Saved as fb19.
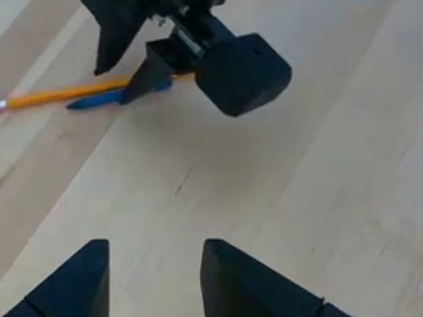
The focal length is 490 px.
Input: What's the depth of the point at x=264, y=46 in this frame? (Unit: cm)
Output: ~32.0 cm.
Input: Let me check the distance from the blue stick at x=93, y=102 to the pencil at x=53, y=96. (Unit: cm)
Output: ~3.5 cm.
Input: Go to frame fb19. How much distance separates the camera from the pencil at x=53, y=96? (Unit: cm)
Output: ~39.9 cm.
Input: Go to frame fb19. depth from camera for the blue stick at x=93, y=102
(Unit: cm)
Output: ~39.8 cm.
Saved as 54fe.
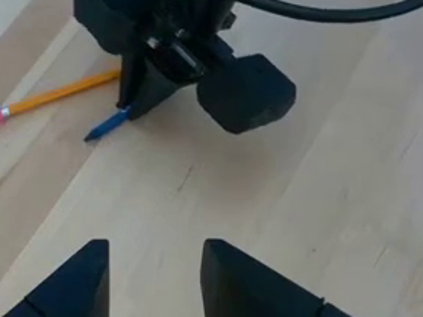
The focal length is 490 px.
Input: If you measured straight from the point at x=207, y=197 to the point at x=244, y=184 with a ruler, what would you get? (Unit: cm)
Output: ~3.0 cm.
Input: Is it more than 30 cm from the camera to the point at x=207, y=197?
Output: Yes.
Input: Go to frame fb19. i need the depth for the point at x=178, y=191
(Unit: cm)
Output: ~37.1 cm.
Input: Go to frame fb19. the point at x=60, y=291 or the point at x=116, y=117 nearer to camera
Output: The point at x=60, y=291.
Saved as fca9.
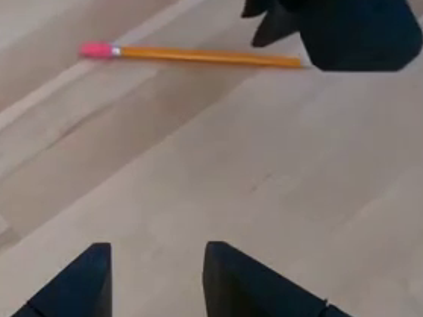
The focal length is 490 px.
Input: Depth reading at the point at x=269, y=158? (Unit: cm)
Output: ~41.8 cm.
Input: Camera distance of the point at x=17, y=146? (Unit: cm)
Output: ~36.6 cm.
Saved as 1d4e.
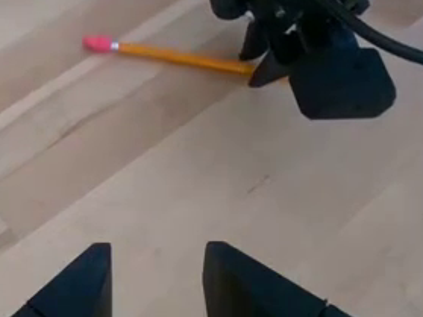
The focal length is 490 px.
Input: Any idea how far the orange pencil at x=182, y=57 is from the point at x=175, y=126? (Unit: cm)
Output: ~6.3 cm.
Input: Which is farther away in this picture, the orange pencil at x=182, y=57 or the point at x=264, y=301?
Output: The orange pencil at x=182, y=57.
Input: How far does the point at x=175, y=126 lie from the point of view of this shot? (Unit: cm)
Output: ~40.7 cm.
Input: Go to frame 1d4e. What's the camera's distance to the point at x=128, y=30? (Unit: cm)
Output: ~42.6 cm.
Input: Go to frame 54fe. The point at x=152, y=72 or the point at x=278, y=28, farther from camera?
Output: The point at x=278, y=28.
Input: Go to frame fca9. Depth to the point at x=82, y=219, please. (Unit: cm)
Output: ~36.1 cm.
